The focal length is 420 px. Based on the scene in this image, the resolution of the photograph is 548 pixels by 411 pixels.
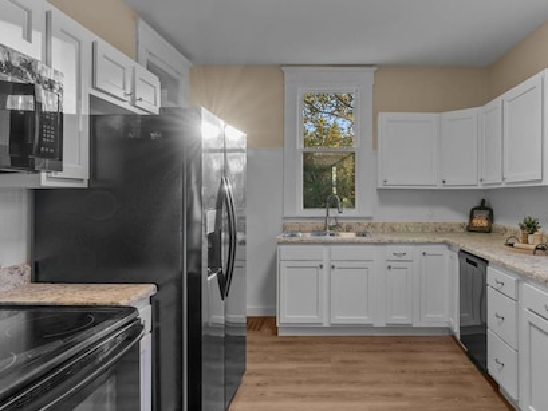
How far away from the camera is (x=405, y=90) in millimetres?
4181

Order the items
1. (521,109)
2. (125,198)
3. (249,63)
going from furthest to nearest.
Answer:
1. (249,63)
2. (521,109)
3. (125,198)

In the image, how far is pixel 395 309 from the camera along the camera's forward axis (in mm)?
3566

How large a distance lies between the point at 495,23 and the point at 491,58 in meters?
0.88

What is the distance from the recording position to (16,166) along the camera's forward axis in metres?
1.46

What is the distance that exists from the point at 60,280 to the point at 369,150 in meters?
3.03

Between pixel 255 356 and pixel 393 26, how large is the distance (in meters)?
2.83

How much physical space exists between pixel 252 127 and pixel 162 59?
3.70ft

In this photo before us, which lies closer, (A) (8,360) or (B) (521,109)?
(A) (8,360)

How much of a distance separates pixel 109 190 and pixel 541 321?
216 centimetres

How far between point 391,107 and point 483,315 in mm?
2345

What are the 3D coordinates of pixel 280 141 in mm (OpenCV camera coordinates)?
(91, -678, 4389)

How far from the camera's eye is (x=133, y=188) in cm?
204

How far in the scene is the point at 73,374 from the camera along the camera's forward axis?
1.29 meters

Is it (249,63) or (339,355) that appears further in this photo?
(249,63)

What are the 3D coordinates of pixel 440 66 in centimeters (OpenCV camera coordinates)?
(174, -146, 412)

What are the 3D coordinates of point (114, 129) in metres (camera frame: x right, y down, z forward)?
(-0.73, -0.36, 2.06)

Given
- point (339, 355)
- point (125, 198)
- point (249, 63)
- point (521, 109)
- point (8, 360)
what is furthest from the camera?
point (249, 63)

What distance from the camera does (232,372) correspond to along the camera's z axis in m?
2.59

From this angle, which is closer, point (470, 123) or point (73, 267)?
point (73, 267)

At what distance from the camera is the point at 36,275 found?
2.14 meters

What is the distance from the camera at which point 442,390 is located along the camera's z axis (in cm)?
259

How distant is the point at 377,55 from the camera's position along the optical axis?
12.7 feet
